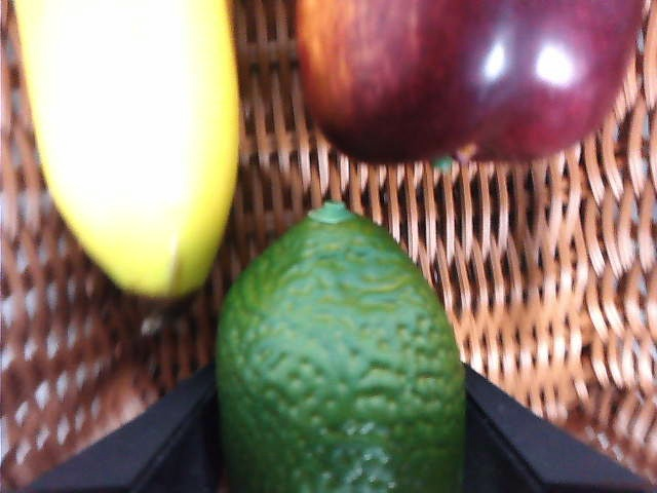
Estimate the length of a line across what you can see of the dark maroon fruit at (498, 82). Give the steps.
True size ≈ 5.8 cm
Edges: (303, 82), (621, 82)
Size in pixels = 621 - 303 = 318 px
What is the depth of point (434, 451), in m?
0.078
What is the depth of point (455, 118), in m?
0.081
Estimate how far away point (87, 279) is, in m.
0.120
